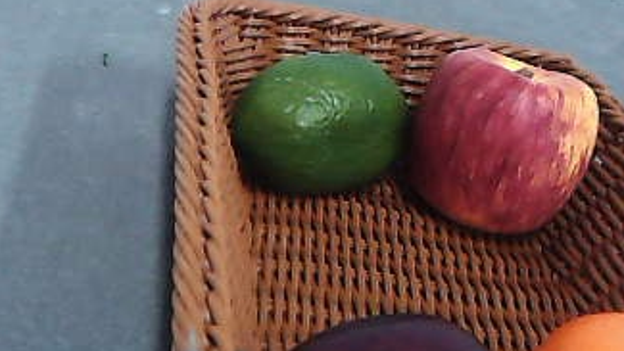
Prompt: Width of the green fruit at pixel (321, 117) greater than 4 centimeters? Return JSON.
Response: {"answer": true}

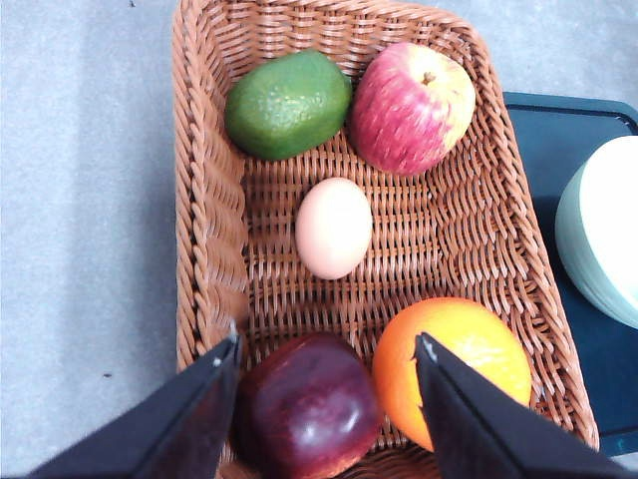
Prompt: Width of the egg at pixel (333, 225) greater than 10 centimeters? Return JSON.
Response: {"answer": false}

